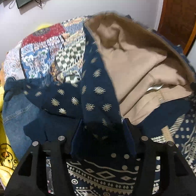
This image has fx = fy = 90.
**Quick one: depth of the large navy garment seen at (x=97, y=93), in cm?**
That's 11.2 cm.

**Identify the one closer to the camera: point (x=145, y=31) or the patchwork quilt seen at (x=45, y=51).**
Going with point (x=145, y=31).

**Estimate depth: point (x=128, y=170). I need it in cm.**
It's 10.1 cm away.

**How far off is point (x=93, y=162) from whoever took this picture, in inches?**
Roughly 4.7 in.

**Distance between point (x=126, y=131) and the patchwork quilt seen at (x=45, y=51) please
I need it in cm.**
roughly 40.3 cm

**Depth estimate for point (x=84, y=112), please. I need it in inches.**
Looks like 4.5 in.

